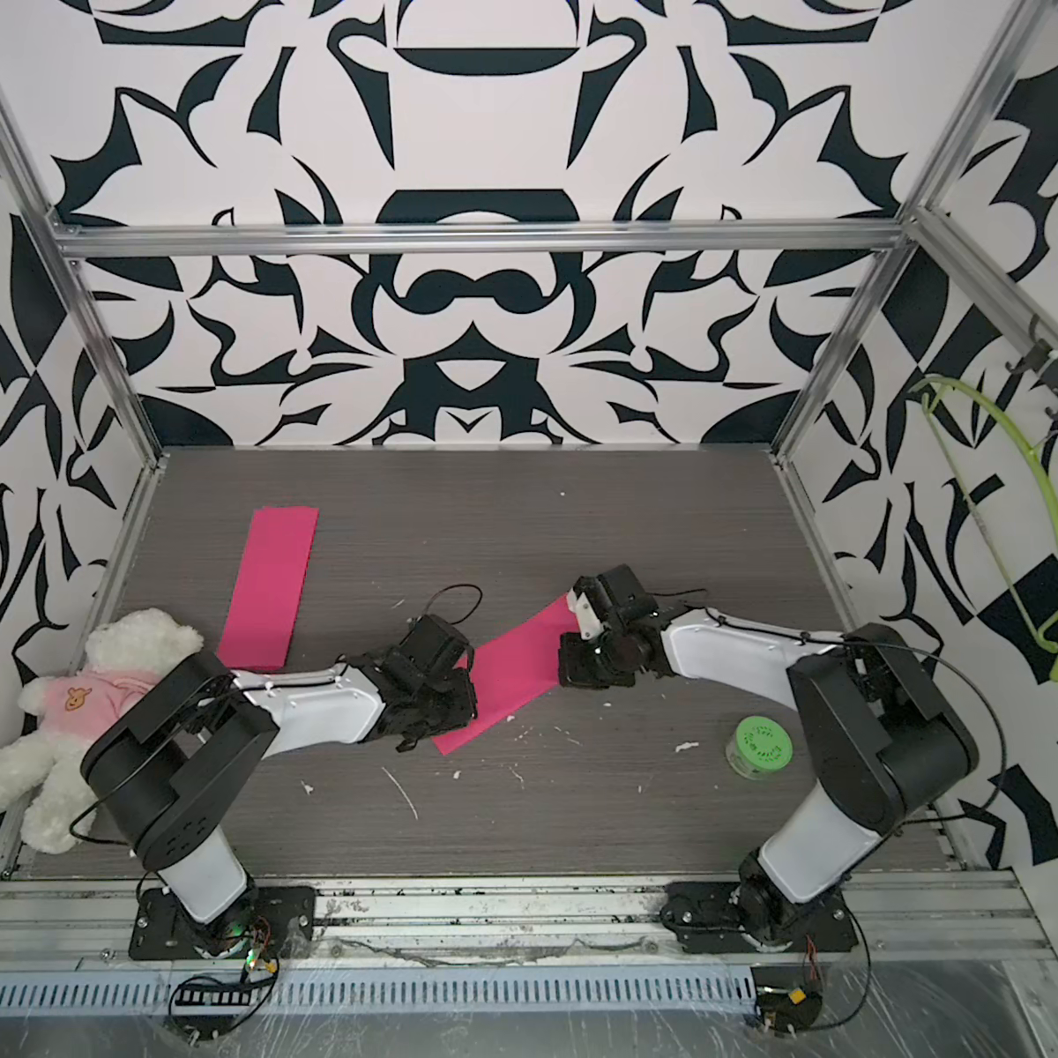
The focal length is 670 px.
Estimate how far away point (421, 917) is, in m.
0.77
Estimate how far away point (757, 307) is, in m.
1.06
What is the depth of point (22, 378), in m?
0.91
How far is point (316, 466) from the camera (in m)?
1.23
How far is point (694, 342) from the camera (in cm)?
110.6
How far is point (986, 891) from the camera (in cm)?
79.4
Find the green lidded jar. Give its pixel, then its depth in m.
(752, 751), 0.836 m
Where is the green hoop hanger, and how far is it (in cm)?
(924, 388), 90.9 cm
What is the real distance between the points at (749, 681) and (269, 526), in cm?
77.2
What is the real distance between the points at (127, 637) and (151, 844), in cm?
48.5
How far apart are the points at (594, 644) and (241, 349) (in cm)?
73.2
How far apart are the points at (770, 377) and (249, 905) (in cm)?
110.5
